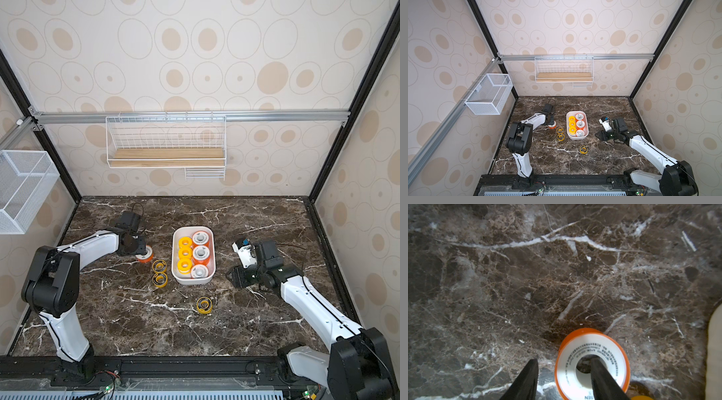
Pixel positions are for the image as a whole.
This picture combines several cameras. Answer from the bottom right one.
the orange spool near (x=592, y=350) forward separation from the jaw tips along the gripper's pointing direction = 0.013 m.
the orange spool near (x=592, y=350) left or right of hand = Right.
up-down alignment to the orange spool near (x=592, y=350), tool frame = 0.001 m up.
